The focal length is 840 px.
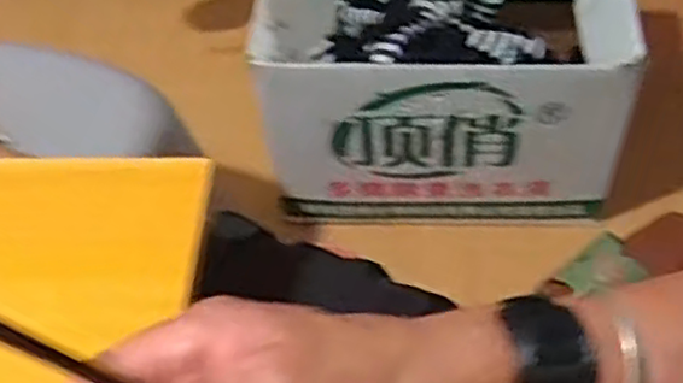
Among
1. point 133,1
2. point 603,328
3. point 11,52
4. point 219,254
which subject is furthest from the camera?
point 133,1

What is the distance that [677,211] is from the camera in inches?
38.12

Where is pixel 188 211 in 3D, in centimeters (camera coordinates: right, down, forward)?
(-7.5, 1.0, 43.2)

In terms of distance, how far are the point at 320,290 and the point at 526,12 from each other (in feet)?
2.007

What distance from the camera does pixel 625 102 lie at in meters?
0.769

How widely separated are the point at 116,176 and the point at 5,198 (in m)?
0.056

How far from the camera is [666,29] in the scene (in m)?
1.108

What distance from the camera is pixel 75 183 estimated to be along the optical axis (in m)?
0.450

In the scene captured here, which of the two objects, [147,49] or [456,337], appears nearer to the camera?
[456,337]

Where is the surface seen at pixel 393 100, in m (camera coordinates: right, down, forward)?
(0.052, -0.088, 0.802)

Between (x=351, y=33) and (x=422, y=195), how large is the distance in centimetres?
20.3

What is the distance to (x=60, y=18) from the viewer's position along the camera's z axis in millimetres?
1250

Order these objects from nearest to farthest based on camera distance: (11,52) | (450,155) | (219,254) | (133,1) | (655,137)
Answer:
(219,254), (11,52), (450,155), (655,137), (133,1)

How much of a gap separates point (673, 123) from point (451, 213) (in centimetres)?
31.0

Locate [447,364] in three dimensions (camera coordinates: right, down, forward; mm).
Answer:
(38, 62, 302)

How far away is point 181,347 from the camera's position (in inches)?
11.65

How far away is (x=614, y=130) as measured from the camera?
0.810 m

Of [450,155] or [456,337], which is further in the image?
[450,155]

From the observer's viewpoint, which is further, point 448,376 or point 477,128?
point 477,128

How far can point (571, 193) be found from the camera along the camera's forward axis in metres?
0.910

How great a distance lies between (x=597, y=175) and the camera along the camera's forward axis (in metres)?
0.878

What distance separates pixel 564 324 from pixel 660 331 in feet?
0.145

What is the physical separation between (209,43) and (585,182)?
0.560 meters
